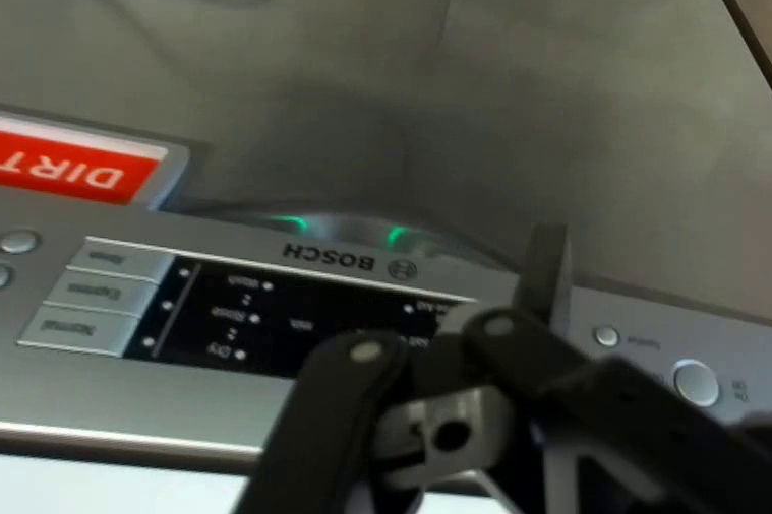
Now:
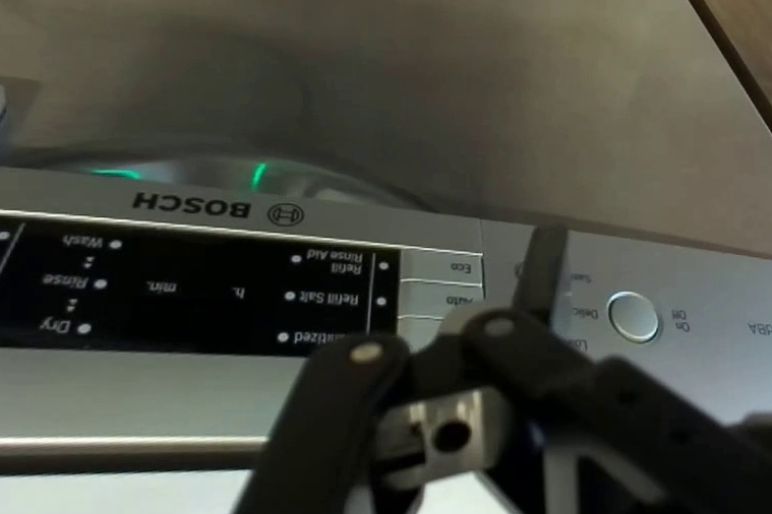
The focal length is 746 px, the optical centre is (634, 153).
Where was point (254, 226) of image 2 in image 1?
[377, 277]
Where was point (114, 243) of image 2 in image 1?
[266, 285]
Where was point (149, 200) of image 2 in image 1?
[295, 250]
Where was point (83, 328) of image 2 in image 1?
[240, 354]
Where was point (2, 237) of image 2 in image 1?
[184, 274]
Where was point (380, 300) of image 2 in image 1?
hidden
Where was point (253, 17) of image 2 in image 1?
[381, 90]
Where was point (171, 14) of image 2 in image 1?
[314, 85]
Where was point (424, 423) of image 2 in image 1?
on the gripper
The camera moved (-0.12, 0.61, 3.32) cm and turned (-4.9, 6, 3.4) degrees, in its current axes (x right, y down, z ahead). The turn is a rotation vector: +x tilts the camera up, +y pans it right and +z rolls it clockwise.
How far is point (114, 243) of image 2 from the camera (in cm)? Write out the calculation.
Match in image 1: (266, 285)
Lens distortion: small
With the camera's turn undone = (266, 285) rotated by (4.9, -6, -3.4) degrees = (176, 251)
Disparity in x = 176 - 114 = 62 px
Pixels from centre = 176 - 634 = -458 px
Depth = (focal length · move right - pixels from centre · move ahead) / disparity = (746 · (-0.12) - (-458) · 3.32) / 62 = (-89.52 - (-1520.56)) / 62 = 1431.04 / 62 = 23.1 cm
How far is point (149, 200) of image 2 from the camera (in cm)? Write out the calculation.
Match in image 1: (295, 250)
Lens distortion: small
With the camera's turn undone = (295, 250) rotated by (4.9, -6, -3.4) degrees = (204, 212)
Disparity in x = 204 - 149 = 55 px
Pixels from centre = 204 - 634 = -430 px
Depth = (focal length · move right - pixels from centre · move ahead) / disparity = (746 · (-0.12) - (-430) · 3.32) / 55 = (-89.52 - (-1427.6)) / 55 = 1338.08 / 55 = 24.3 cm
